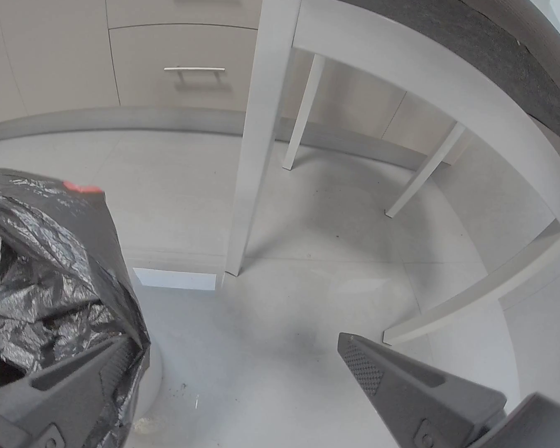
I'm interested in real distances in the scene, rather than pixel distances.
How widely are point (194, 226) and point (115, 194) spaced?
0.722ft

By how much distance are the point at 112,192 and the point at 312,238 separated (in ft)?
1.597

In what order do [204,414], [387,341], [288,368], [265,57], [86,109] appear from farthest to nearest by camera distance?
1. [86,109]
2. [387,341]
3. [288,368]
4. [204,414]
5. [265,57]

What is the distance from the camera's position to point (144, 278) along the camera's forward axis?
0.320m

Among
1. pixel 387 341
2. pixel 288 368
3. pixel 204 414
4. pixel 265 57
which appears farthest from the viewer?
pixel 387 341

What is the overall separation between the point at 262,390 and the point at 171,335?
0.547 ft

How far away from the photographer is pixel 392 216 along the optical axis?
2.044ft

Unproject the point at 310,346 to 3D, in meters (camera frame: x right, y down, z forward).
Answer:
(0.059, 0.207, 0.339)

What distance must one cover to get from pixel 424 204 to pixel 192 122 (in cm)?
86.8

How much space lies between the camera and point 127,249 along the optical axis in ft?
1.120

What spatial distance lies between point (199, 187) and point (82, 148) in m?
0.436

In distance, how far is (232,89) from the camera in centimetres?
51.2

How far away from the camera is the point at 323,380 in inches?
12.10

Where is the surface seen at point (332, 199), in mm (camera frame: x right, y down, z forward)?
(146, -66, 596)

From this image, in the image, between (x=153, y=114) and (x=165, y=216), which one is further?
(x=153, y=114)

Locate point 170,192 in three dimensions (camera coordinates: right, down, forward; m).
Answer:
(-0.253, -0.077, 0.455)

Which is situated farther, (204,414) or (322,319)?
(322,319)

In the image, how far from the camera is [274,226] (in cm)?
47.9

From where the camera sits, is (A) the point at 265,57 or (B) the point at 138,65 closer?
(A) the point at 265,57

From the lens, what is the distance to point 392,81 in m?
0.126

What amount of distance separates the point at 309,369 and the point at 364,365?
11.65 inches

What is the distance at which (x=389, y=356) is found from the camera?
70 millimetres

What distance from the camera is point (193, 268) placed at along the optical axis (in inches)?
14.25
